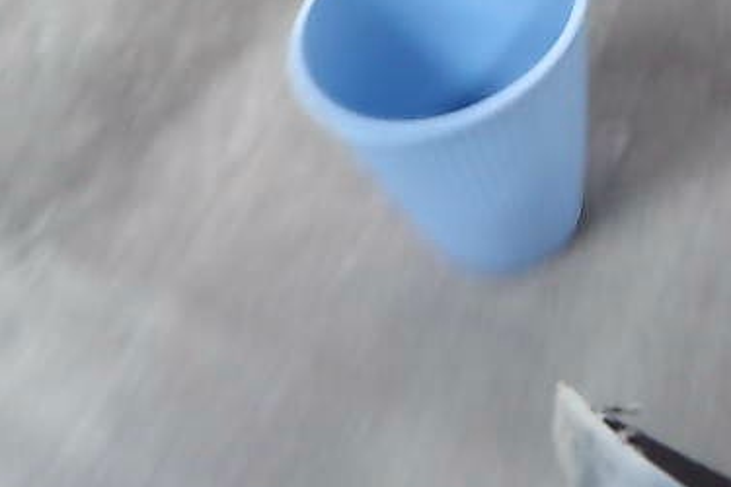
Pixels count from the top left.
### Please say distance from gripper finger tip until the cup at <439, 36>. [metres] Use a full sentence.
The separation between the fingertips and the cup at <439, 36> measures 0.196 m.

